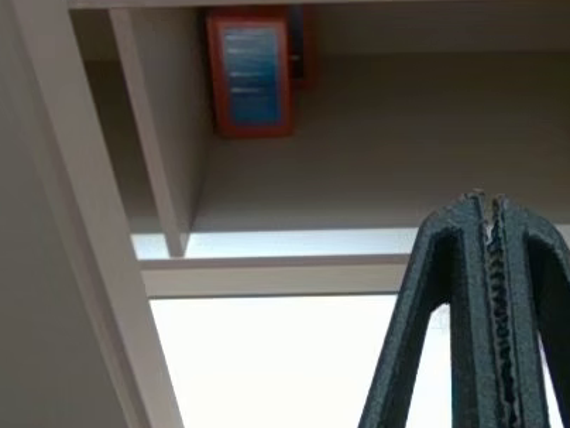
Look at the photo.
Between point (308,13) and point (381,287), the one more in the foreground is point (381,287).
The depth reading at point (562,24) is 139.6 cm.
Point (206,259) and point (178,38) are 27.4 cm apart.
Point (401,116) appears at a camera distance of 133.7 cm.
